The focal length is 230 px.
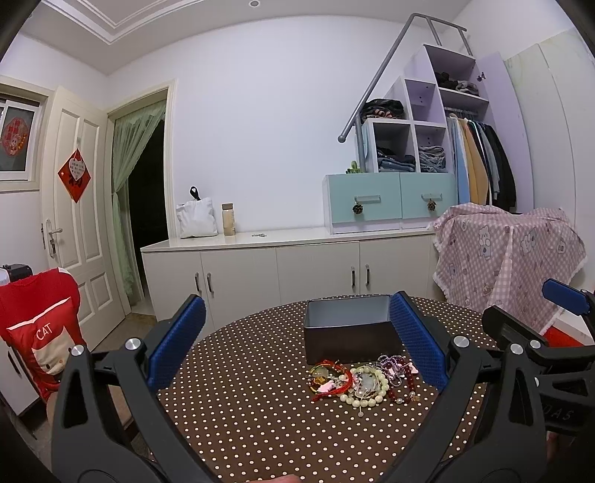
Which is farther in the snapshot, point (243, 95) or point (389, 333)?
point (243, 95)

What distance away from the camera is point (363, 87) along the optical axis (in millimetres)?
1325

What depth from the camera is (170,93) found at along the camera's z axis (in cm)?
138.0

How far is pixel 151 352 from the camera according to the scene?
2.41 inches

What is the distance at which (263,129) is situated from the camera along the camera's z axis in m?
1.383

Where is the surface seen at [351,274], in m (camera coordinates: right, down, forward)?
(0.237, 0.204, 1.015)

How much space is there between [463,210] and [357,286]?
66.4 cm

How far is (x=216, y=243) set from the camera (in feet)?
3.578

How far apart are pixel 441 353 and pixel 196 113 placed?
178.0 cm

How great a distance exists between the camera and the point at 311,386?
0.797 feet

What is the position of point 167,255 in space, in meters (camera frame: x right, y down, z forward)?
(-0.665, 0.131, 1.037)

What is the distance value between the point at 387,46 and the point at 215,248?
1.862 m

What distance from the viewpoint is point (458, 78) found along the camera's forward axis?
1.135m

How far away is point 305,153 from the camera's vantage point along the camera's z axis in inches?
54.70

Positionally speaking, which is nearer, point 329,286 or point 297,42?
point 329,286

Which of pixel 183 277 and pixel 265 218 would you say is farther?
pixel 265 218

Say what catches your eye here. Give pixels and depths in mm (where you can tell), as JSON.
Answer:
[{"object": "low white cabinet", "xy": [283, 275], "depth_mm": 1025}, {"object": "red chair cover", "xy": [35, 334]}, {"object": "round table", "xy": [238, 394], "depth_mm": 231}]

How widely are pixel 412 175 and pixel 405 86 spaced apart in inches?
20.84
